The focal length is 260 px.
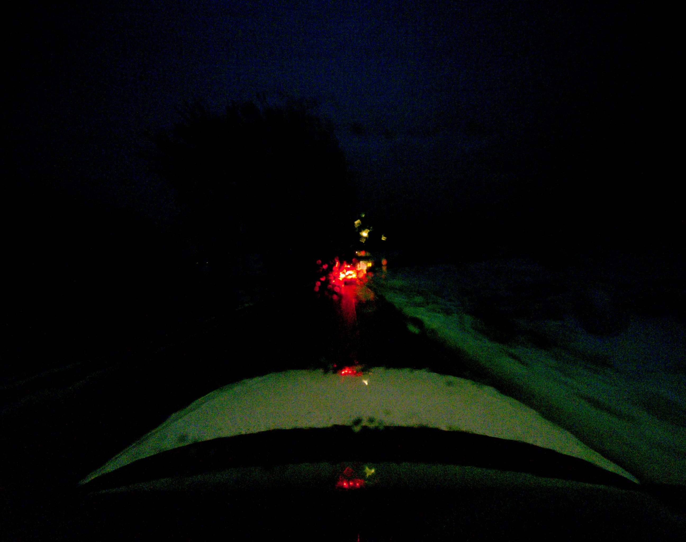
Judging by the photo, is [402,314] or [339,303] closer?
[402,314]

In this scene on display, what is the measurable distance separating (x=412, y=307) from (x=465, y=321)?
2.47 meters

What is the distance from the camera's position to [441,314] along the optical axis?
25.1 feet

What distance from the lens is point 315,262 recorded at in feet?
166

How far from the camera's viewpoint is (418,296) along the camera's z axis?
14512mm

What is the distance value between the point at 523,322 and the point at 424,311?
268 cm

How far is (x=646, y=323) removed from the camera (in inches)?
237

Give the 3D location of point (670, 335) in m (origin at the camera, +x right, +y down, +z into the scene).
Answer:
(6.66, 1.35, 5.29)

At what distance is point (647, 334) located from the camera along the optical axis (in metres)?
5.46

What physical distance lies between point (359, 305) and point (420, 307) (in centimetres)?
258

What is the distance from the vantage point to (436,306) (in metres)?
9.65

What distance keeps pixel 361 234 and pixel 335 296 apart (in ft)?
119

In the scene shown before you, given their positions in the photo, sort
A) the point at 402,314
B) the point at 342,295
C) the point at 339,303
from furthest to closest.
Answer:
1. the point at 342,295
2. the point at 339,303
3. the point at 402,314

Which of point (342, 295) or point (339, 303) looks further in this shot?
point (342, 295)

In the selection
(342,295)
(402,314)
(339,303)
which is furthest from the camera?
(342,295)

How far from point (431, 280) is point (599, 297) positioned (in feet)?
67.3

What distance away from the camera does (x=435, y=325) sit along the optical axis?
623cm

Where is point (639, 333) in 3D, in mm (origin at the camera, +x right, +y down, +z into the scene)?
(6296, 1371, 5540)

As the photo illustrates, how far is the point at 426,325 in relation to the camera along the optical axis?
251 inches

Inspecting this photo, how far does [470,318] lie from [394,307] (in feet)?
9.59

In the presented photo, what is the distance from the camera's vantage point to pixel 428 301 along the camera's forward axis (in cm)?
1152

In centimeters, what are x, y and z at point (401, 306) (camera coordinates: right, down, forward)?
(204, 140, 978)
